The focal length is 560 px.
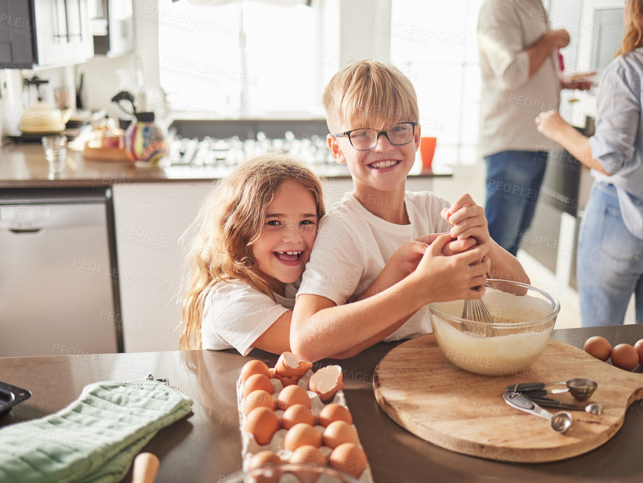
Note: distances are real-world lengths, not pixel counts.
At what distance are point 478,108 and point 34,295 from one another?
3.43 meters

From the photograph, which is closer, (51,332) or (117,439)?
(117,439)

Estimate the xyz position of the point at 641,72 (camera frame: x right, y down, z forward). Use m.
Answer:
(0.87, -0.46, 1.52)

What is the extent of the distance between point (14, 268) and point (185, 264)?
3.46 ft

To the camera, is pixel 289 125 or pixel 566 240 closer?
pixel 566 240

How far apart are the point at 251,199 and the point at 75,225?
4.17 feet

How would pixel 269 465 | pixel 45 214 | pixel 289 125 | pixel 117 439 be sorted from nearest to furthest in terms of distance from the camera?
1. pixel 269 465
2. pixel 117 439
3. pixel 45 214
4. pixel 289 125

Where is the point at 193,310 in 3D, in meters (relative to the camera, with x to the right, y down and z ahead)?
(-0.26, 0.14, 1.15)

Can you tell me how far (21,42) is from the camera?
1.72 meters

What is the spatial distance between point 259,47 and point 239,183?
3675mm

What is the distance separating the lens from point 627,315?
263cm

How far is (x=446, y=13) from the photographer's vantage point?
13.9 feet

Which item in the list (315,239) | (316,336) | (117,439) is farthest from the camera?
(315,239)

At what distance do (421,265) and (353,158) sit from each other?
11.4 inches

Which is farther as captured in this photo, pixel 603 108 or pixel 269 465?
pixel 603 108

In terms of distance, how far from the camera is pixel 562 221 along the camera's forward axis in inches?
120

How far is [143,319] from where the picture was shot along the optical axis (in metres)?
2.30

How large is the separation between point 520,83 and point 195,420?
1.85 meters

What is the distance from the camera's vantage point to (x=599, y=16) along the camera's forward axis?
2861 mm

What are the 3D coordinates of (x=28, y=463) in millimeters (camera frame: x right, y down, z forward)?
(-313, 236, 605)

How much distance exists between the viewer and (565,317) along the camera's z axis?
2.97 meters

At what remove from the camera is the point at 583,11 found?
3.03m

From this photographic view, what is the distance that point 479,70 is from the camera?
4.31 metres
